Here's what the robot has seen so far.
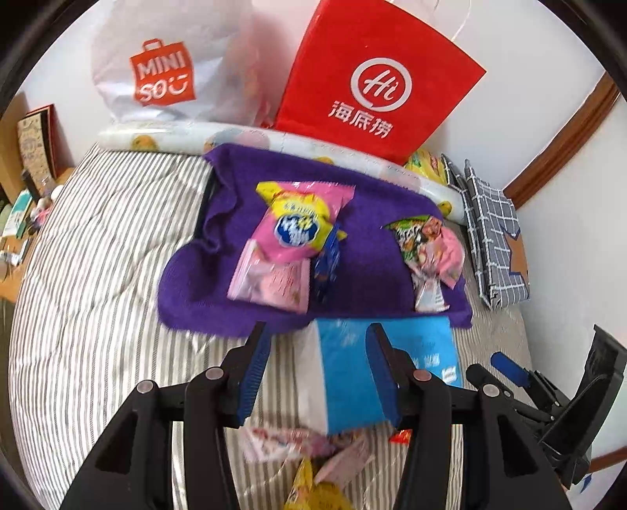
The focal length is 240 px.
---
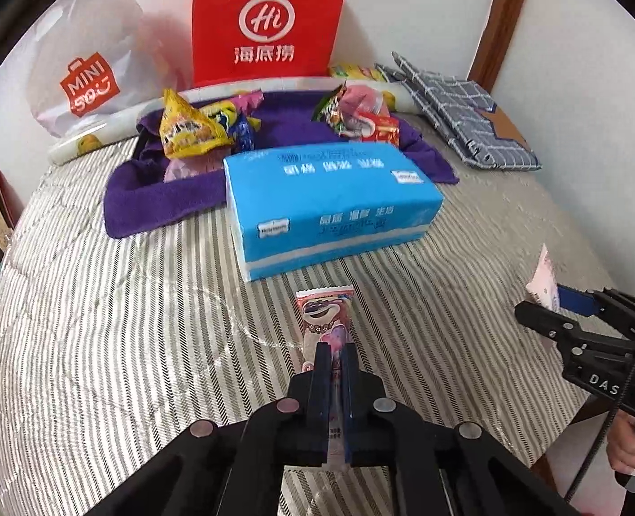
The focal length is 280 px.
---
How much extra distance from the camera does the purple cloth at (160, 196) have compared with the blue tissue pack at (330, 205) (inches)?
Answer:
It's 1.2 inches deeper.
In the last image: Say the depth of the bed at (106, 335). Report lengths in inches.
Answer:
It's roughly 6.1 inches from the lens.
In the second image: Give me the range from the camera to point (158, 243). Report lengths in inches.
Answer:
Point (158, 243) sits about 8.3 inches away.
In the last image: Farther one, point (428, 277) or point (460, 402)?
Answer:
Probably point (428, 277).
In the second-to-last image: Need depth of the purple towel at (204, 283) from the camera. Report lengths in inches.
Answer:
I'd estimate 7.3 inches.
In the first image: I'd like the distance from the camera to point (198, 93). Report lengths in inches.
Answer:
Somewhere near 8.2 inches.
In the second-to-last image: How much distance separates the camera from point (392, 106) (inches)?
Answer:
About 10.8 inches from the camera.
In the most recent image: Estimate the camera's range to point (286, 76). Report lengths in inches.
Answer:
It's about 15.4 inches away.
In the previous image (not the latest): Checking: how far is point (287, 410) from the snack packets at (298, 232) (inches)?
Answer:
Around 6.3 inches, point to point.
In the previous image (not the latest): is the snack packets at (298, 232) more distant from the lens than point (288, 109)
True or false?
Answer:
false
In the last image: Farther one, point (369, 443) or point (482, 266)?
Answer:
I think point (482, 266).
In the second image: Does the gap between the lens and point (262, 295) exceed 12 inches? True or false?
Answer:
false
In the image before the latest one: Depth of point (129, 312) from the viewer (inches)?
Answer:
Roughly 6.5 inches from the viewpoint.
